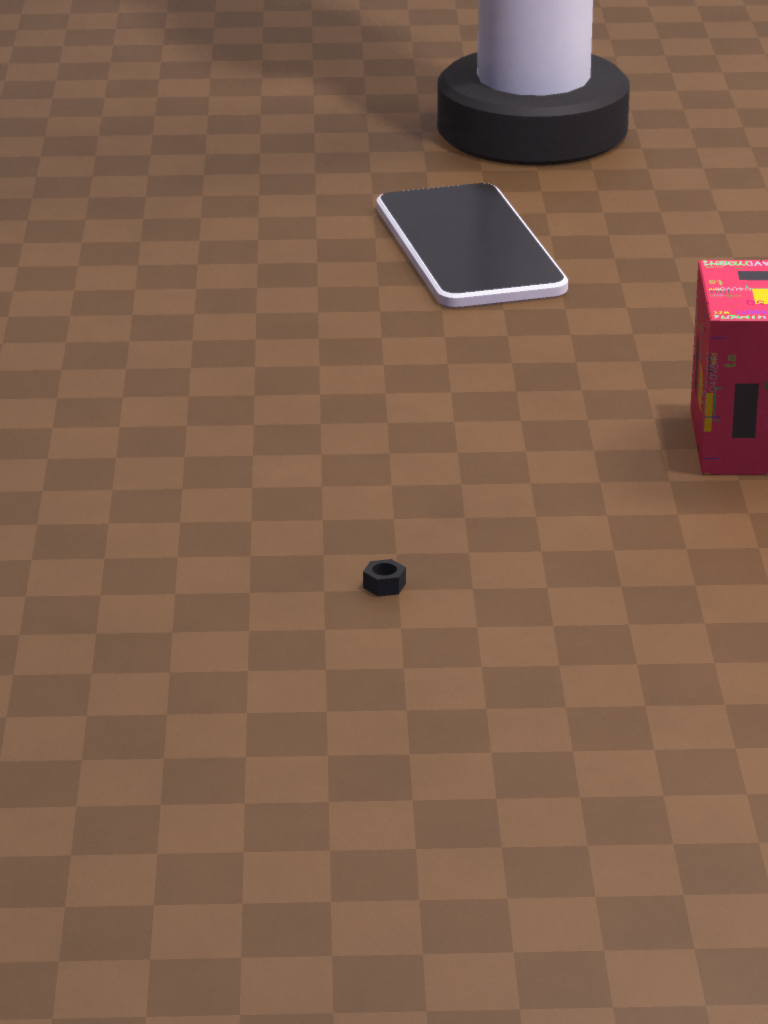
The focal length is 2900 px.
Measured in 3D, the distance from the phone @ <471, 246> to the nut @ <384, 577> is 1.2 feet.
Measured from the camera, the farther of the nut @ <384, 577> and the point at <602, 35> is the point at <602, 35>.
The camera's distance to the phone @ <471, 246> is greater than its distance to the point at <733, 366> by 0.8 feet.
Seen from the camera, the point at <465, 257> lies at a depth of 5.0 feet.
